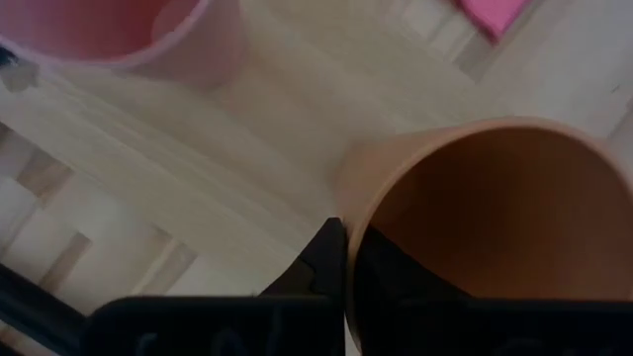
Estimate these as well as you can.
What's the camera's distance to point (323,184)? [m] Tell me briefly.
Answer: Maybe 0.207 m.
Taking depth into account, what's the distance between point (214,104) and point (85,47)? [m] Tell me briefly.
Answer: Looks like 0.080 m.
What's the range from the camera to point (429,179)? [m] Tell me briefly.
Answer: I'd say 0.173 m.
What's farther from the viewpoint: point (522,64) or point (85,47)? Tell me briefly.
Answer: It would be point (522,64).
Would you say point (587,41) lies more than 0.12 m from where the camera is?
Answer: yes
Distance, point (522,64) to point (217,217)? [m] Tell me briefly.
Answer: It's about 0.258 m.
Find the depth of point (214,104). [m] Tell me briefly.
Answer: Around 0.198 m.
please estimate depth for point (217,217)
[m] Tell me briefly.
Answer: Somewhere near 0.206 m.
